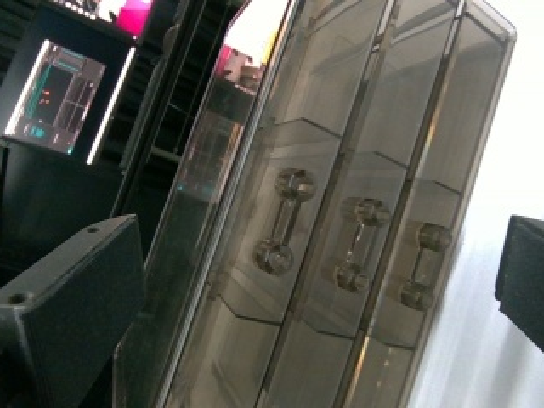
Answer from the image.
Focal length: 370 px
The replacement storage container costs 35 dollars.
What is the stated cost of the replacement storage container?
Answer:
35 dollars
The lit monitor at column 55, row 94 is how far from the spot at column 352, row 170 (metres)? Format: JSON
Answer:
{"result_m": 1.555}
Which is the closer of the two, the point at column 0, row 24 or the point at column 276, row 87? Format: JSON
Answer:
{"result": "point at column 276, row 87"}
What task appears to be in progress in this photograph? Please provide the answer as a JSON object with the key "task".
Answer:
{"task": "positioning a gripper near a translucent container with handles, possibly to open it"}
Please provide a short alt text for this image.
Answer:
A tilted view of a translucent smoky plastic container with three handles, seen between dark gripper fingers.
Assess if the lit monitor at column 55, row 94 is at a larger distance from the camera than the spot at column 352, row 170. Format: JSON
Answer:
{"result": true}
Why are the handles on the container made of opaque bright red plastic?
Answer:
They are not red; they are translucent and smoky.
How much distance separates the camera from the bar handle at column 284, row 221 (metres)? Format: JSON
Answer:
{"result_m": 0.124}
